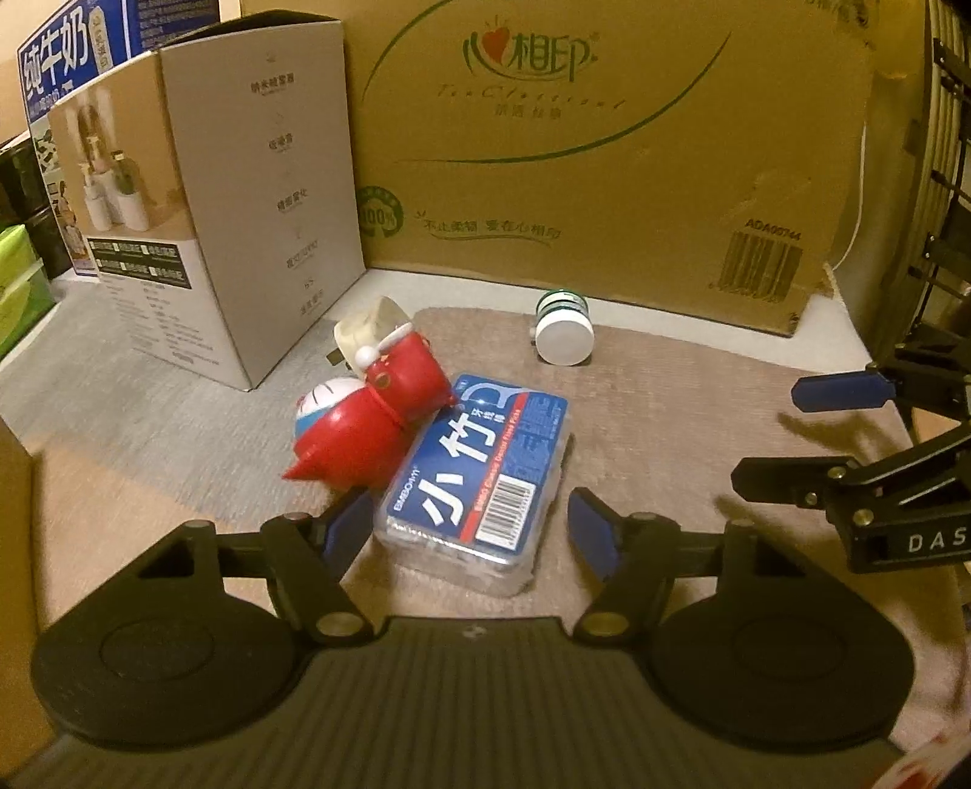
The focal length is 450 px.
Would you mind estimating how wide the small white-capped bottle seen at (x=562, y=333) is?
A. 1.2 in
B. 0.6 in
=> A
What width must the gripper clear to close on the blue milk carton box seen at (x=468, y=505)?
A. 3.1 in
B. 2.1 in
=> B
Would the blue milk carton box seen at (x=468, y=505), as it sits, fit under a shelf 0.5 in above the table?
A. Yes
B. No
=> B
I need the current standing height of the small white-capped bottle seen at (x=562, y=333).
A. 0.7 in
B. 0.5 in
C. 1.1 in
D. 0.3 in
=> C
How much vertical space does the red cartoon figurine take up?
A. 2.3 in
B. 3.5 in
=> A
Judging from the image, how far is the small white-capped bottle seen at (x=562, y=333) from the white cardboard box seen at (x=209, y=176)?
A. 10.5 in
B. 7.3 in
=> B
